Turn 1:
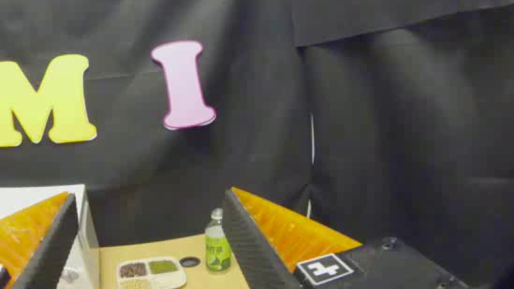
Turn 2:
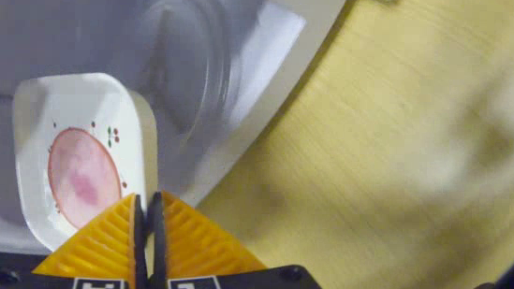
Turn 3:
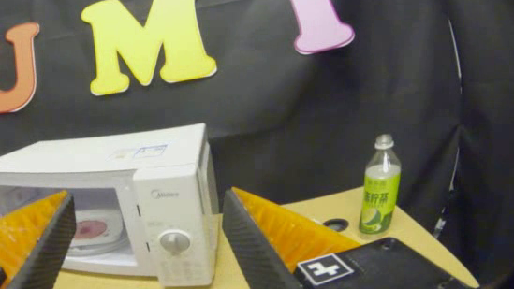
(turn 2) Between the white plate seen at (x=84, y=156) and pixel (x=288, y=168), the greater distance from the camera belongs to pixel (x=288, y=168).
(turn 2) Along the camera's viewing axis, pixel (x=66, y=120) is 16.3cm out.
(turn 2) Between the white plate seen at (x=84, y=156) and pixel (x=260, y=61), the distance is 14.4cm.
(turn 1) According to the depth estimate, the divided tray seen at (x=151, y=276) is 67.3cm from the camera.
